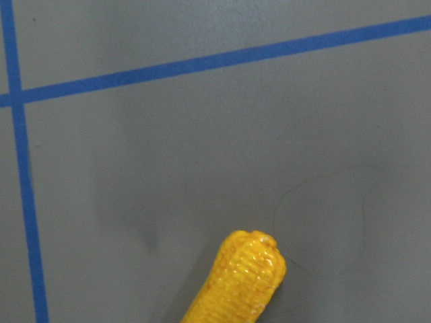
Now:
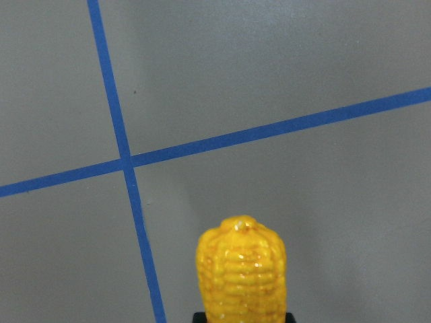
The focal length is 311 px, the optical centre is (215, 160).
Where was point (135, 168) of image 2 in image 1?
[25, 104]
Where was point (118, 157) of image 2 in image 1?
[7, 92]
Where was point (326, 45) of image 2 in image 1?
out of view
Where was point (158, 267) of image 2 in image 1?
[41, 221]
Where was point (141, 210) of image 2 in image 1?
[27, 153]
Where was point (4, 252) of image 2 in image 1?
out of view
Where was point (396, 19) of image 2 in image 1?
out of view
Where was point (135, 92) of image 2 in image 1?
[34, 20]
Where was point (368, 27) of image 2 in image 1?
out of view
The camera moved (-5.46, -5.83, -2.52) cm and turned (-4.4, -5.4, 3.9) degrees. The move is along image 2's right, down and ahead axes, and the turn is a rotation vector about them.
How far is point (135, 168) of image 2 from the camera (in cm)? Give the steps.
Match in image 1: (25, 104)
Lens distortion: small
Without the rotation = (25, 104) rotated by (4.4, 5.4, -3.9) degrees = (57, 94)
Shift in x = 57 - 135 = -78 px
Pixels from centre = 57 - 215 = -158 px
Depth = (focal length · move right - pixels from centre · move ahead) / shift = (311 · (-5.46) - (-158) · (-2.52)) / (-78) = (-1698.06 - 398.16) / (-78) = -2096.22 / (-78) = 26.9 cm
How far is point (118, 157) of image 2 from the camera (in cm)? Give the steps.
Match in image 1: (7, 92)
Lens distortion: small
Without the rotation = (7, 92) rotated by (4.4, 5.4, -3.9) degrees = (39, 84)
Shift in x = 39 - 118 = -79 px
Pixels from centre = 39 - 215 = -176 px
Depth = (focal length · move right - pixels from centre · move ahead) / shift = (311 · (-5.46) - (-176) · (-2.52)) / (-79) = (-1698.06 - 443.52) / (-79) = -2141.58 / (-79) = 27.1 cm
